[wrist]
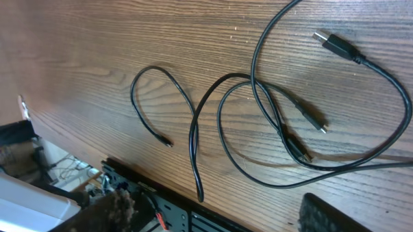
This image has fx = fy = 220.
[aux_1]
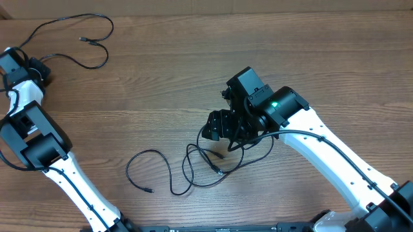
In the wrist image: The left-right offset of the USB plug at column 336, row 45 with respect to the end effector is 102 millimetres to the right.
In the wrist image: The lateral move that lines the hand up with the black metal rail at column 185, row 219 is 56 millimetres to the left.
